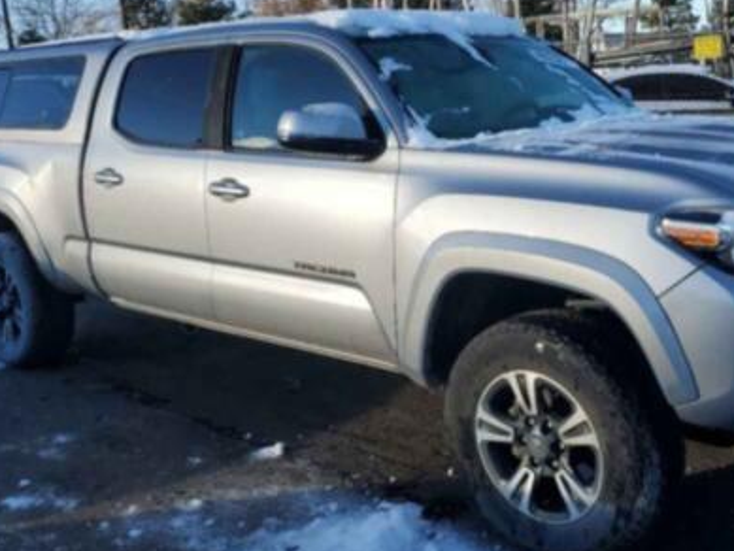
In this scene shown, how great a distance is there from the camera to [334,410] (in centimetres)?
457

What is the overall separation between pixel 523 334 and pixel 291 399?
2142mm

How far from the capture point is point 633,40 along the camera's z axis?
18.2 m

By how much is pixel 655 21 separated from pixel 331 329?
105ft

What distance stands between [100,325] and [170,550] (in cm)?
359

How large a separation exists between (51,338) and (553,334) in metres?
3.67

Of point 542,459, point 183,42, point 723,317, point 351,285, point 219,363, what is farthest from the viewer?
point 219,363

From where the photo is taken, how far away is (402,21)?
392 centimetres

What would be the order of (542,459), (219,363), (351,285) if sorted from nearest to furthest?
(542,459) → (351,285) → (219,363)

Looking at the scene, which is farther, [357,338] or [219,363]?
[219,363]

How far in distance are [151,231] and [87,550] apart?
61.5 inches

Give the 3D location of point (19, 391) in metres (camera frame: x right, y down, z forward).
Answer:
(-1.95, 0.65, 5.30)

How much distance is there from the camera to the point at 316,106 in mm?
3484

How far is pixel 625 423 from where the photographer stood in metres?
2.69

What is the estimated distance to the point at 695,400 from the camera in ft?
8.29

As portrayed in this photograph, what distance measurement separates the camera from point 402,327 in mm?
3328

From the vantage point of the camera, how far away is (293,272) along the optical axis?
3717 millimetres

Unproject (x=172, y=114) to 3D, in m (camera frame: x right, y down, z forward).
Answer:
(-0.91, -0.77, 4.33)

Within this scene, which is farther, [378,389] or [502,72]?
[378,389]

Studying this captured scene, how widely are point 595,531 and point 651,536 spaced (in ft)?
0.59

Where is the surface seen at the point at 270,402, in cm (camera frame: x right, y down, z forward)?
(-50, 67, 477)

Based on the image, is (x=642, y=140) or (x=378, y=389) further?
(x=378, y=389)

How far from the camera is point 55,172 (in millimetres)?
4920
